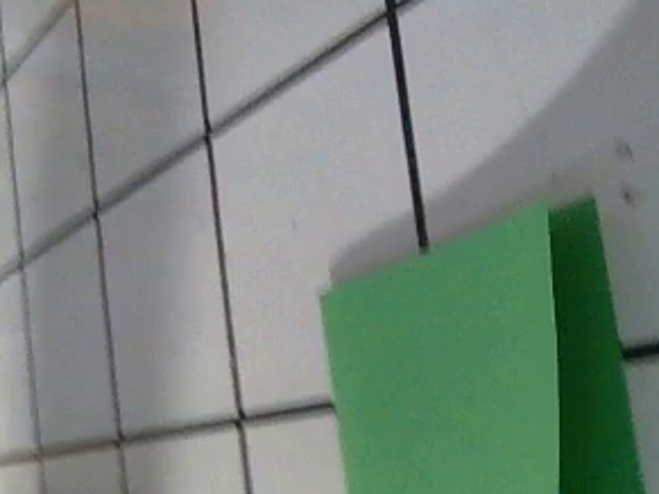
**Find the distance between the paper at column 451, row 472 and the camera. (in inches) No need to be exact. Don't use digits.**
nine inches

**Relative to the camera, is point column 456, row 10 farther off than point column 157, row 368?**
nope

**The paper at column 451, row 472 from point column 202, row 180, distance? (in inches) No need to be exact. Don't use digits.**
six inches

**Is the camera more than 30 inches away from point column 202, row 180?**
nope

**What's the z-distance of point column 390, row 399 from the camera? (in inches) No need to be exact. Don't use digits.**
nine inches

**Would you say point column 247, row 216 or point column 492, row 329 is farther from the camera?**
point column 247, row 216

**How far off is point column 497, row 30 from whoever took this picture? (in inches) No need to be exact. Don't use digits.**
eight inches

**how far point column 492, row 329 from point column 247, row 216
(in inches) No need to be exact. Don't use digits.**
five inches

